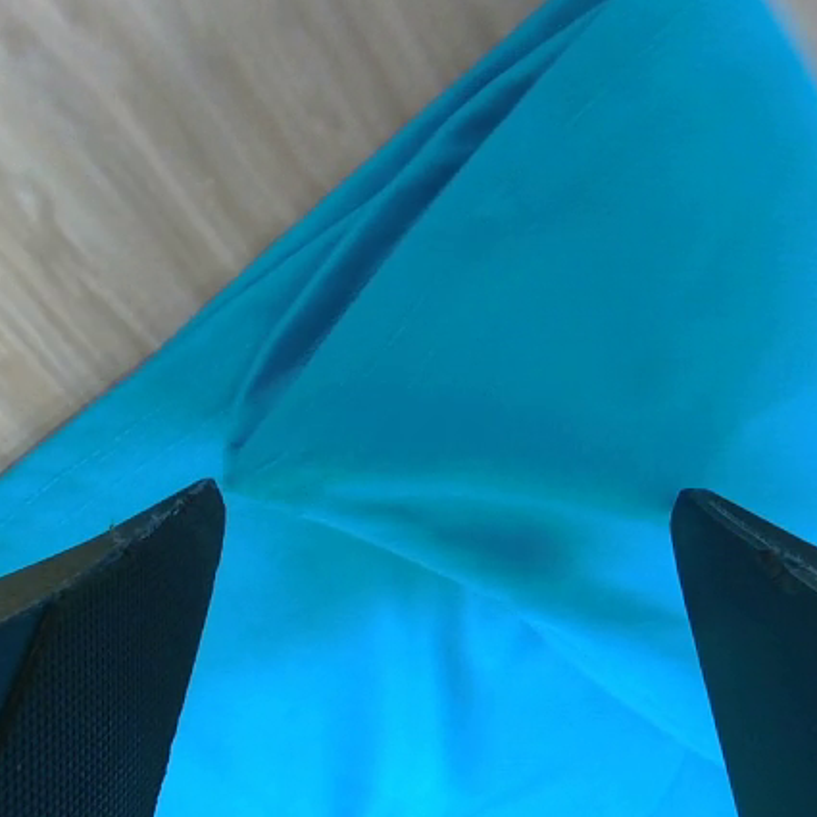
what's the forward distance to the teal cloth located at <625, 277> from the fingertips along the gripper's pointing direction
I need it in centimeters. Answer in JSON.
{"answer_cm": 4.4}
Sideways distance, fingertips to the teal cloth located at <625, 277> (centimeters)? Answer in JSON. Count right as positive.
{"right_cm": 3.7}
